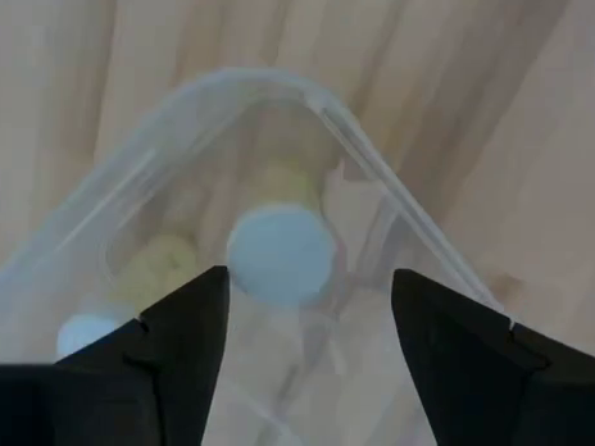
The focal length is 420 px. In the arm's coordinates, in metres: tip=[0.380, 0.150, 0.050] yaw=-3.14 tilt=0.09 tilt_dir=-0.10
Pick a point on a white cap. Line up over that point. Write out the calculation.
White cap: at (280, 255)
Going straight down, the gripper lands at: (319, 292)
Offset right in the image ≈ -0.010 m
Offset up in the image ≈ 0.012 m
Image right, in the arm's axes = (cos(yaw), sin(yaw)) = (cos(-3.14), sin(-3.14)) = (-1.000, -0.002)
Image up, in the arm's axes = (-sin(yaw), cos(yaw)) = (0.002, -1.000)
Move = offset right · image right + offset up · image up = -0.010 · (-1.000, -0.002) + 0.012 · (0.002, -1.000) = (0.010, -0.012) m
Target = tip + move = (0.380, 0.150) + (0.010, -0.012) = (0.390, 0.138) m
Distance to move = √(0.010² + (-0.012)²) = 0.016 m
Lined up before moving (within 0.02 m)? 0.016 < 0.02, so yes
